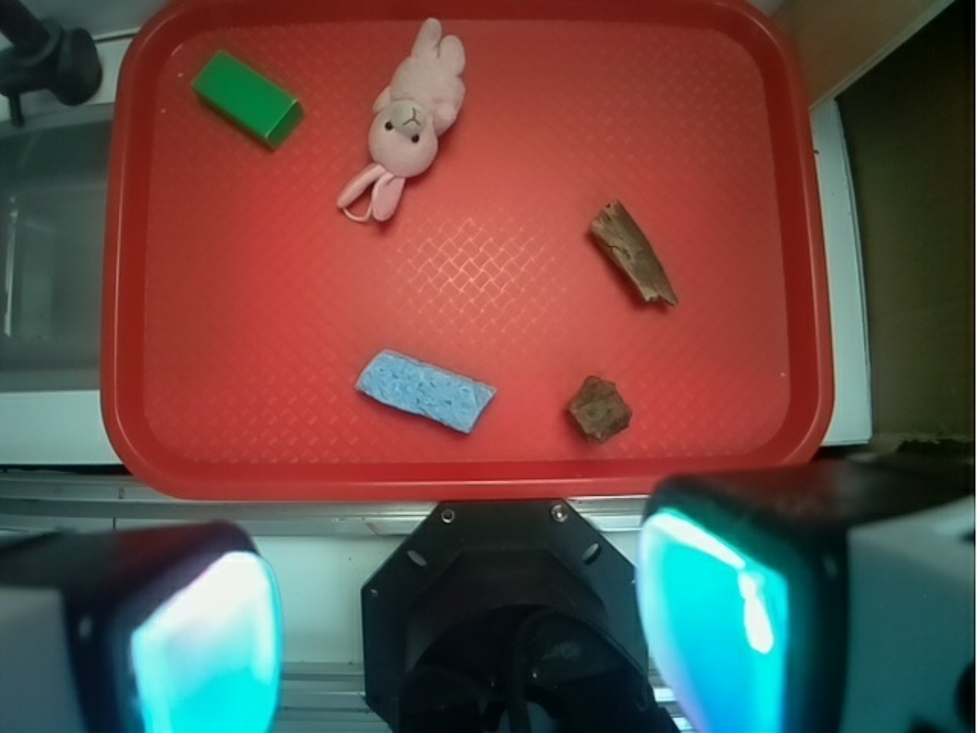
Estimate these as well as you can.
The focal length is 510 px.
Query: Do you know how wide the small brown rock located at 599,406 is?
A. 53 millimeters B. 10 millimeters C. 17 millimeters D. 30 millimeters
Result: D
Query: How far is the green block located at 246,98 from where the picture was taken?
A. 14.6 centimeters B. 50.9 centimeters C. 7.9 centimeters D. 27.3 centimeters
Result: D
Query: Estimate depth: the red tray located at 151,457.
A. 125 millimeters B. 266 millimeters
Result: B
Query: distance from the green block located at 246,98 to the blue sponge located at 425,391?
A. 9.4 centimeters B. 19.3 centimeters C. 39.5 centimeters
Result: B
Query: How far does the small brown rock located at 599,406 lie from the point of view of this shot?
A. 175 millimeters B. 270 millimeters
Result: B
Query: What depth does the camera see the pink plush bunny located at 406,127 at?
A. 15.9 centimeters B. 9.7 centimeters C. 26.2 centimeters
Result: C
